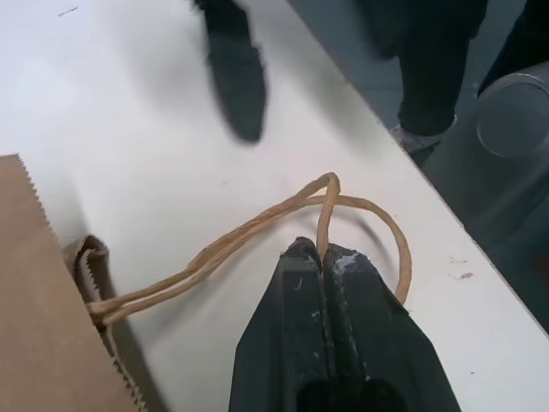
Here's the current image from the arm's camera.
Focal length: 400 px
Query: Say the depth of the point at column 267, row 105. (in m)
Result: 0.202 m, roughly.
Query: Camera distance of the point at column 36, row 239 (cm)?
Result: It's about 11.3 cm away.
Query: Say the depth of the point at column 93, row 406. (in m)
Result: Somewhere near 0.091 m.
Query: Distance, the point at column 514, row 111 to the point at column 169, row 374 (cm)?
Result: Roughly 27.8 cm in a straight line.
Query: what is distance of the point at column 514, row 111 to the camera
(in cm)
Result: Close to 27.7 cm.
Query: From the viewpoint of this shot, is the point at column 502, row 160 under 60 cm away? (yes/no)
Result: yes
